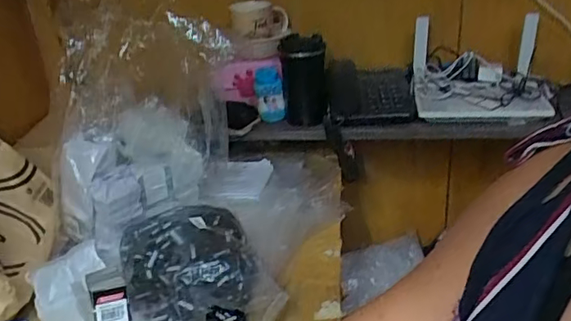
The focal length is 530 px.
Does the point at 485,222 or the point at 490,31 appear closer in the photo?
the point at 485,222

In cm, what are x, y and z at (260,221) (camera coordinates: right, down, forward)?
(-3.6, 8.7, 76.1)

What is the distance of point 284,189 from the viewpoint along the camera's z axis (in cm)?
86.4

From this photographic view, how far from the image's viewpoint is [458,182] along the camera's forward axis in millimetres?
1167

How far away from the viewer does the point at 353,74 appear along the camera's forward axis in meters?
1.04

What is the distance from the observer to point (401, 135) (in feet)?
3.15

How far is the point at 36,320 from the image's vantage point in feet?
2.08

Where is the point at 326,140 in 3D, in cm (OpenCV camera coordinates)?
(7.6, -3.7, 98.1)

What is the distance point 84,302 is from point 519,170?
0.51 metres

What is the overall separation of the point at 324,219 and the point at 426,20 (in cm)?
47.5

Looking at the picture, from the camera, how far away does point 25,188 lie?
0.75m

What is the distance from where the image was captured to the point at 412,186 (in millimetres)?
1216

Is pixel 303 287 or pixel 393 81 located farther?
pixel 393 81

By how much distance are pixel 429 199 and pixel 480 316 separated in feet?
3.38

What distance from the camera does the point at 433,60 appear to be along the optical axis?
1077mm

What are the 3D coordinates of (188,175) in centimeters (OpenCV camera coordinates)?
(-14.6, 2.3, 80.0)

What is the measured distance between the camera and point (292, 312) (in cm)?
63.0

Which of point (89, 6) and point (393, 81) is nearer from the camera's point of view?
point (89, 6)

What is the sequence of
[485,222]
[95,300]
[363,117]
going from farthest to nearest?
[363,117]
[95,300]
[485,222]

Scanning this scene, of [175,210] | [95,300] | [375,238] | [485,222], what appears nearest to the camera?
[485,222]

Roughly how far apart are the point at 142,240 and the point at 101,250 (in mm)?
105

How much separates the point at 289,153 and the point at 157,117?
0.971 ft

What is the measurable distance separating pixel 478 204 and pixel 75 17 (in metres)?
0.68
